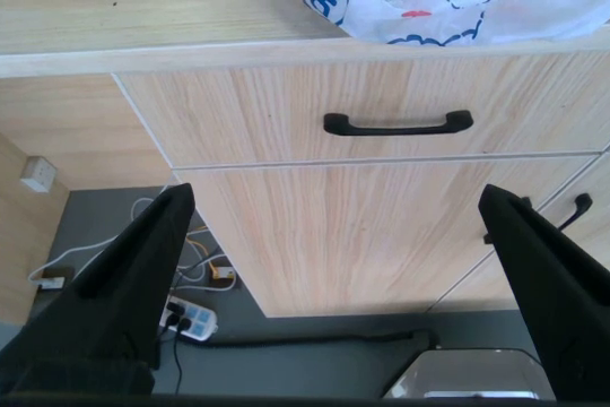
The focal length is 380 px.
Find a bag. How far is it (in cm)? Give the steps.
Position in the image: (439, 23)
Opposite edges: (333, 23), (603, 23)
Size in pixels = 603 - 333 = 270 px
Physical size: about 17.0 cm
Distance from the camera = focal length * physical size / size in pixels = 380 * 17.0 / 270 = 23.9 cm
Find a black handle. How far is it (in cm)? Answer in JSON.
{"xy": [460, 120], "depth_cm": 31.3}
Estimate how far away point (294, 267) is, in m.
0.644
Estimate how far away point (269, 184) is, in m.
0.410
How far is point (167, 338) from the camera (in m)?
0.999
